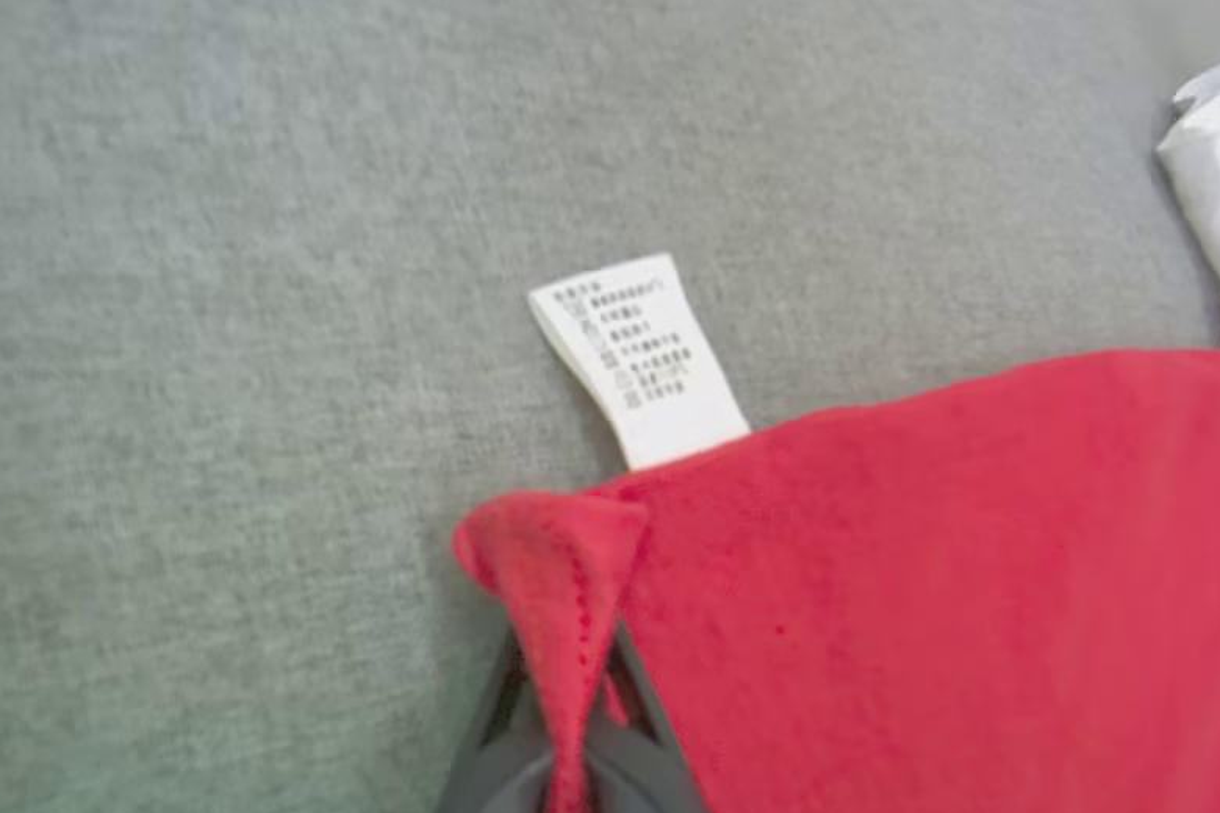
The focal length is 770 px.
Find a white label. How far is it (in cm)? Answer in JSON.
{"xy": [617, 319], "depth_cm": 11.5}
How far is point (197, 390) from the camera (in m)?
0.09
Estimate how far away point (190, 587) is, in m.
0.09
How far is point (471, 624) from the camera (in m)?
0.10
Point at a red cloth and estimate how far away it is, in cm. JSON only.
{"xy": [1006, 601], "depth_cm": 13.2}
